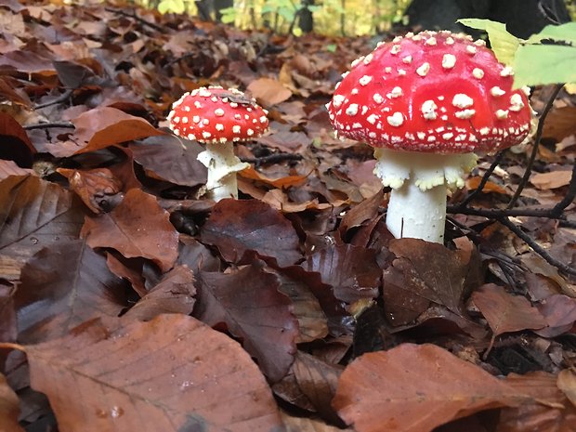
Measured across, the fly agaric mushroom at 427,120 comes to 0.108 m.
Seen from the camera, the fly agaric mushroom at 427,120 lies at a depth of 0.411 m.
In camera coordinates, the dry beech leaf at 251,314 has a depth of 0.378 m.
